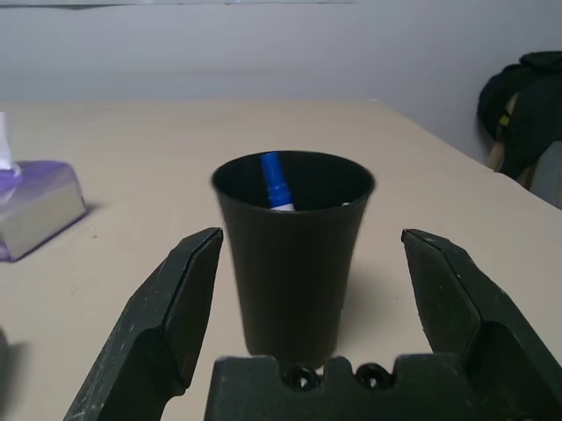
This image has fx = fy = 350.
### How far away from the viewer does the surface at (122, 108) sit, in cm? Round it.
about 96 centimetres

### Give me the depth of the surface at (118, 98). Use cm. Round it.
about 139 centimetres

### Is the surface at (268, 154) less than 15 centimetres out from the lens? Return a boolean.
false

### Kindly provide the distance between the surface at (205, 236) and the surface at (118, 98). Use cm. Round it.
about 149 centimetres

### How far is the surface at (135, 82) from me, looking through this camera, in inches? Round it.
about 54 inches

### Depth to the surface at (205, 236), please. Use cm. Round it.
about 11 centimetres

